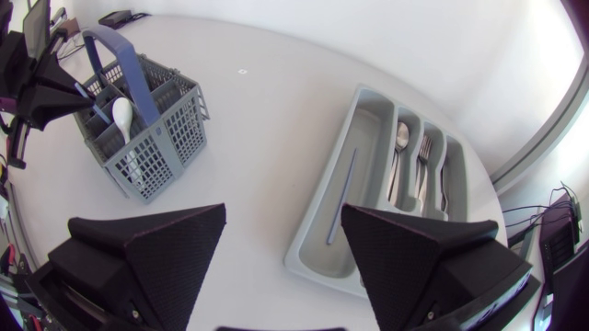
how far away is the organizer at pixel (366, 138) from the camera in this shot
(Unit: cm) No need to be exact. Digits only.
38
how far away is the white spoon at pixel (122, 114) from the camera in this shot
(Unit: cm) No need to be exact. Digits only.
19
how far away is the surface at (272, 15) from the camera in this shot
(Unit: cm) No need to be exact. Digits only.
57
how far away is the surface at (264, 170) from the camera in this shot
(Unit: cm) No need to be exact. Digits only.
31
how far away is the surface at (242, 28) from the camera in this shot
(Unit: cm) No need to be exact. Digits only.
61
